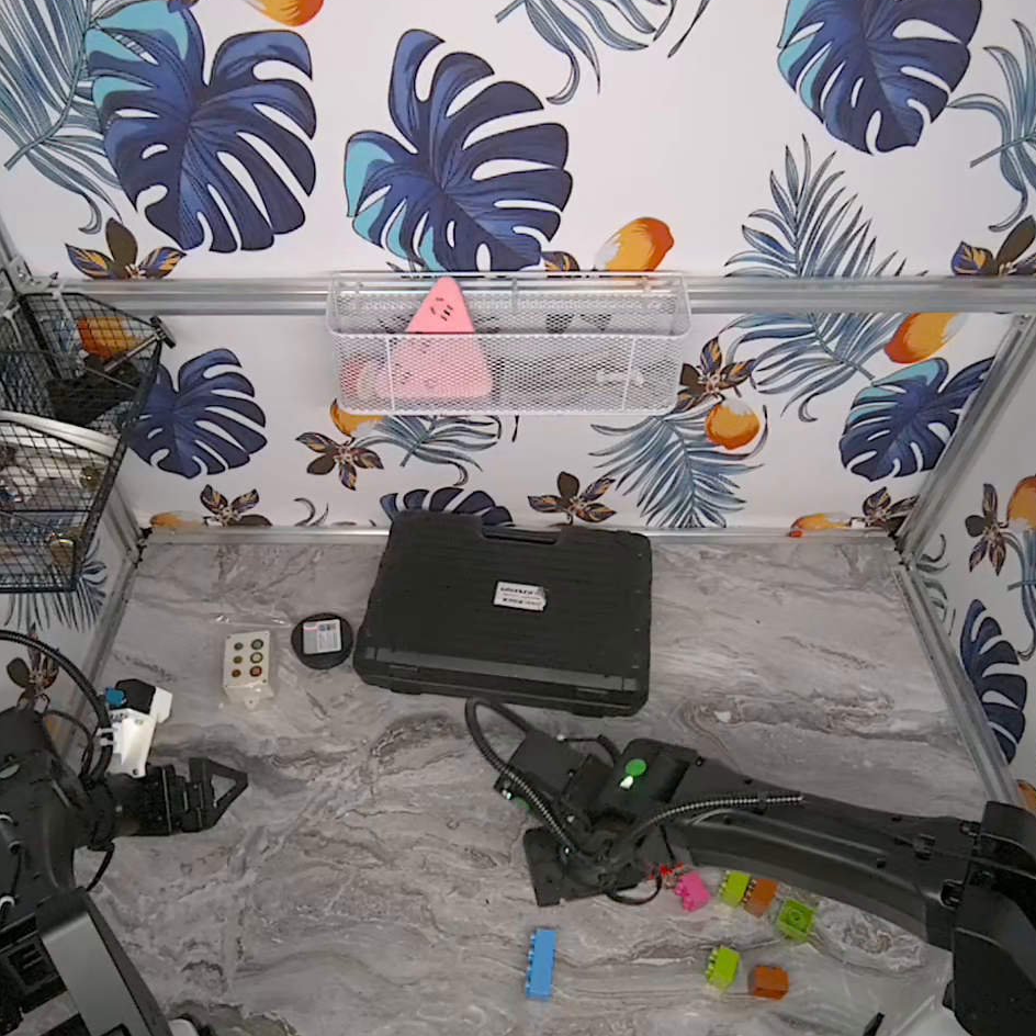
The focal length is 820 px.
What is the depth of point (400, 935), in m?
0.872
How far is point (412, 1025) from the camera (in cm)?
81.6
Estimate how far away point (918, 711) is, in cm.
104.8
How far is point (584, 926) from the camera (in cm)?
87.6
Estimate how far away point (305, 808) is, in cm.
96.1
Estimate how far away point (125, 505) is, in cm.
122.5
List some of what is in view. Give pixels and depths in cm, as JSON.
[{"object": "green lego brick", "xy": [722, 967], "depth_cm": 82.6}, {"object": "black plastic tool case", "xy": [446, 594], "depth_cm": 106.9}, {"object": "black round tape roll", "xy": [322, 642], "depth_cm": 109.0}, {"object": "black wire basket", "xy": [2, 481], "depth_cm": 84.7}, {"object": "orange lego brick", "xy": [766, 981], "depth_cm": 83.7}, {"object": "long blue lego brick", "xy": [541, 955], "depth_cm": 82.8}]
